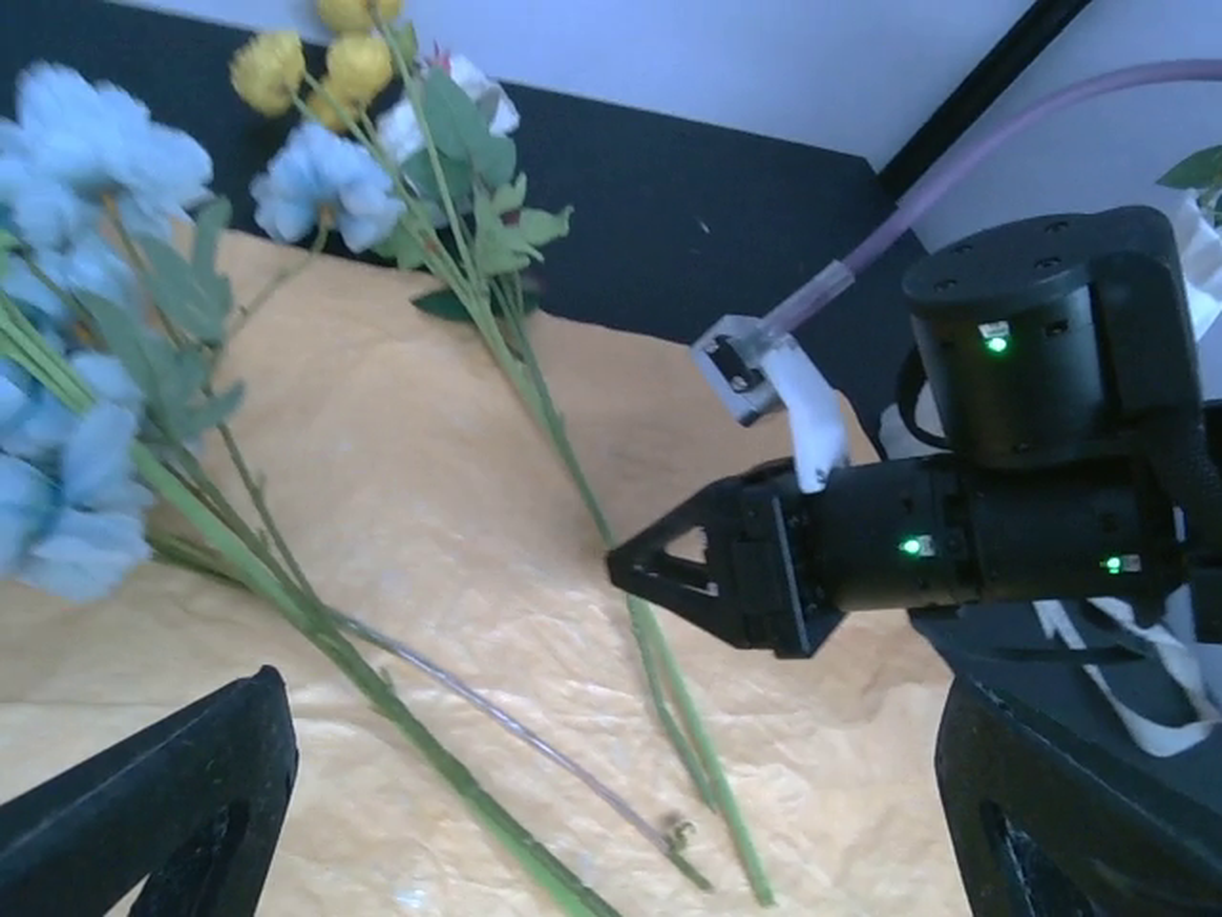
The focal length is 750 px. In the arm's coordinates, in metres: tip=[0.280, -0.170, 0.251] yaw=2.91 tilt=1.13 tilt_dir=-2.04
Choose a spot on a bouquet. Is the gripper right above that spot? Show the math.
Bouquet: at (121, 319)
Where the gripper would land: (327, 900)
Gap right in the image ≈ -0.130 m
Gap up in the image ≈ 0.187 m
Image right, in the arm's axes = (cos(yaw), sin(yaw)) = (cos(2.91), sin(2.91)) = (-0.973, 0.230)
Image up, in the arm's axes = (-sin(yaw), cos(yaw)) = (-0.230, -0.973)
Move = gap right × image right + gap up × image up = -0.130 × (-0.973, 0.230) + 0.187 × (-0.230, -0.973) = (0.083, -0.212) m
Goal = tip + move = (0.280, -0.170) + (0.083, -0.212) = (0.363, -0.382) m
Length of the move = √(0.083² + (-0.212)²) = 0.228 m
Lined up (within 0.02 m)? 0.228 ≥ 0.02, so no
